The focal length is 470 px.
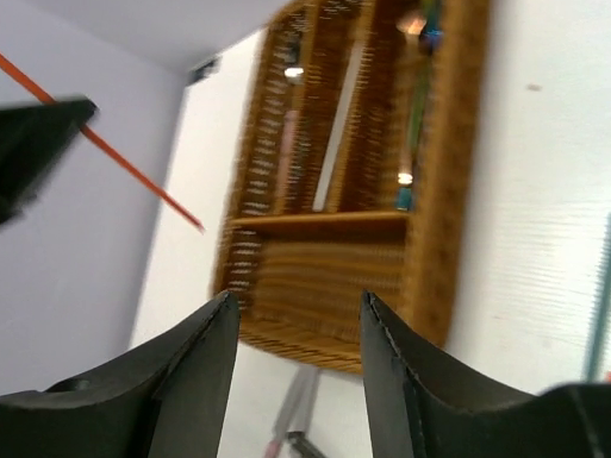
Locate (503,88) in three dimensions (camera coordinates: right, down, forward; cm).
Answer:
(16.2, -11.5, 38.2)

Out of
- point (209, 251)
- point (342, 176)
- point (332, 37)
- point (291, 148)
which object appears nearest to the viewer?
point (342, 176)

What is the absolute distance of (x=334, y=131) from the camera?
52.5 cm

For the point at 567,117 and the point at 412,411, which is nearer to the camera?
the point at 412,411

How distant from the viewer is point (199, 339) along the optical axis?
0.329 feet

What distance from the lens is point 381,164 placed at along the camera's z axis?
1.493 feet

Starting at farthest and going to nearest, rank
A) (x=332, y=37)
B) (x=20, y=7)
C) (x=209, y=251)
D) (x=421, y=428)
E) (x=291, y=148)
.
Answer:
1. (x=20, y=7)
2. (x=209, y=251)
3. (x=332, y=37)
4. (x=291, y=148)
5. (x=421, y=428)

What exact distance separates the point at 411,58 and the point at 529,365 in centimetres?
30.4

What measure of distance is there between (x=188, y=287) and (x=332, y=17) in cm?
44.1

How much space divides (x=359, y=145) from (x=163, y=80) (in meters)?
0.647

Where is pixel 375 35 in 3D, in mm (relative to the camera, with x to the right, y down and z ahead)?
(68, -186, 454)

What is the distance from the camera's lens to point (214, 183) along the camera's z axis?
0.749 m

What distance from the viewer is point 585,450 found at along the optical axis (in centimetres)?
3.0

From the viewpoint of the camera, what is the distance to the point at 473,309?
0.353 meters

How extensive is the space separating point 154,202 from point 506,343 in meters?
0.760

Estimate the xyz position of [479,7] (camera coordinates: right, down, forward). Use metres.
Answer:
(0.145, -0.185, 0.391)

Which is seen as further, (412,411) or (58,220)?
(58,220)

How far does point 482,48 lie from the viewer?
15.57 inches

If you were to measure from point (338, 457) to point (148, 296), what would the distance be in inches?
21.25

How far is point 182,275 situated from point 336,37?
0.436 meters

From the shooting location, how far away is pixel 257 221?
502 mm

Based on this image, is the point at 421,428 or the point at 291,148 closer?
the point at 421,428

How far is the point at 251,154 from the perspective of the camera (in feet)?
1.884
